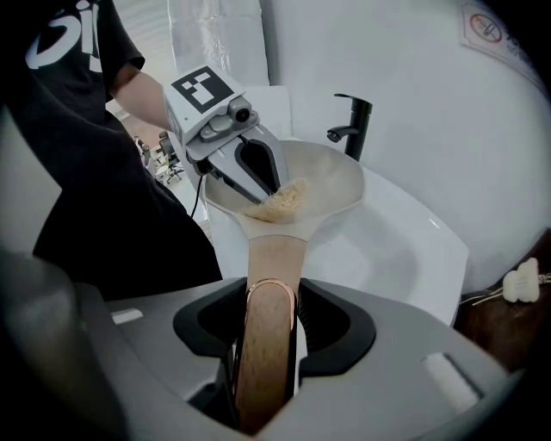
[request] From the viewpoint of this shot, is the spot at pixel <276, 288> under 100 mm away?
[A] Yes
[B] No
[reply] A
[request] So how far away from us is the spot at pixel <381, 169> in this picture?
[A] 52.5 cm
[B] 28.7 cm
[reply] B
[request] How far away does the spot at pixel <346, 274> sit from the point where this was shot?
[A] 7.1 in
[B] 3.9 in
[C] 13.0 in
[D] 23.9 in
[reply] A
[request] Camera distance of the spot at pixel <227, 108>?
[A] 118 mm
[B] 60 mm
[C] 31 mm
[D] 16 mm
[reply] A
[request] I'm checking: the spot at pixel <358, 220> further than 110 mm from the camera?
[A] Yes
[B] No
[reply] A
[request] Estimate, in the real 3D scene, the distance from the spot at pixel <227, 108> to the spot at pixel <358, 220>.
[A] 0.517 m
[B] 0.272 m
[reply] B
